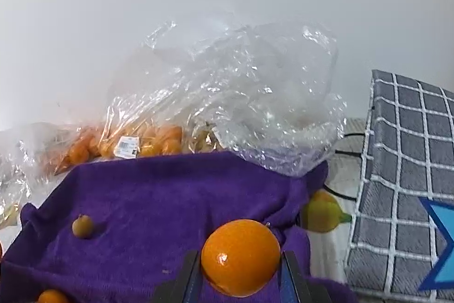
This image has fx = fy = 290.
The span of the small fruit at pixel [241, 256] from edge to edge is 32 millimeters.
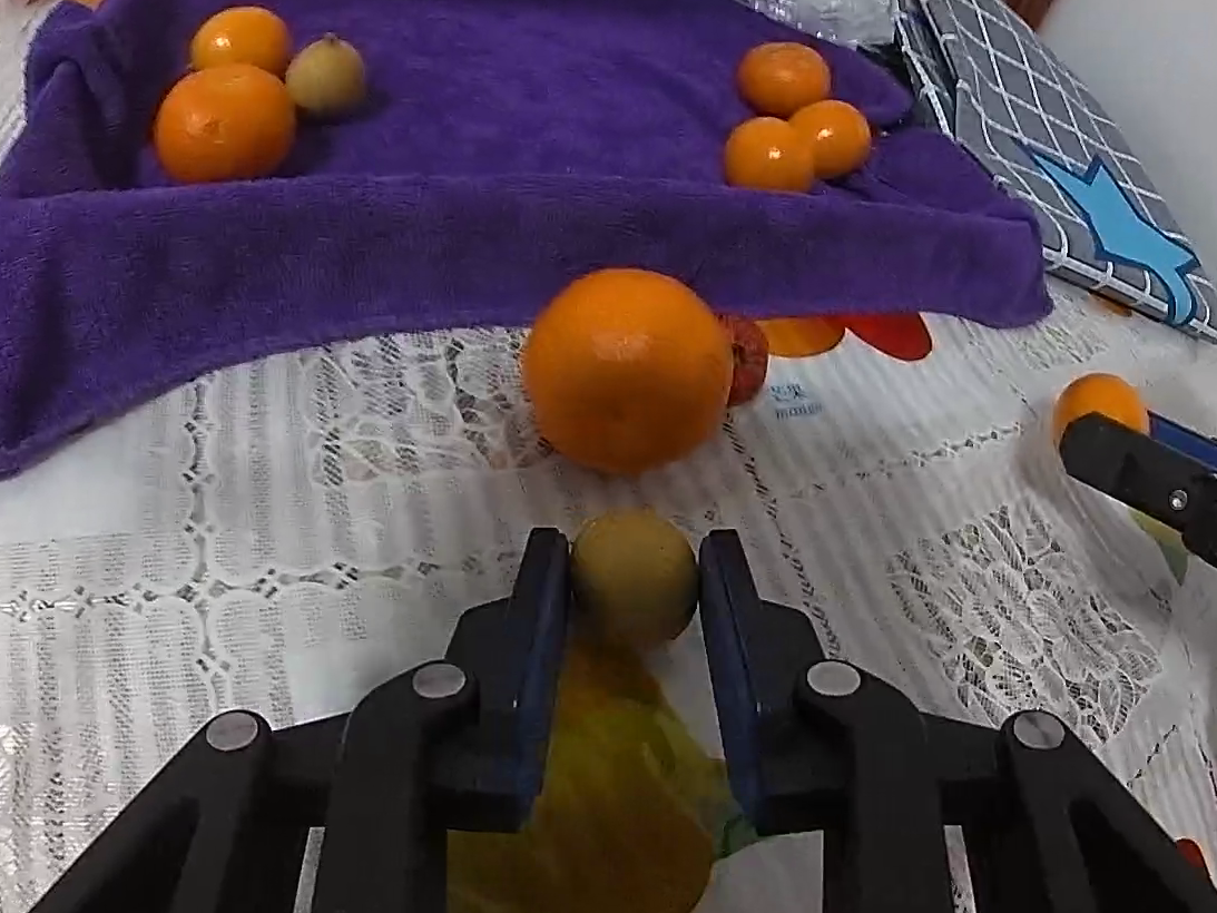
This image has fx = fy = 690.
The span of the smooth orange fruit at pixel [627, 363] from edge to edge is 41 millimeters.
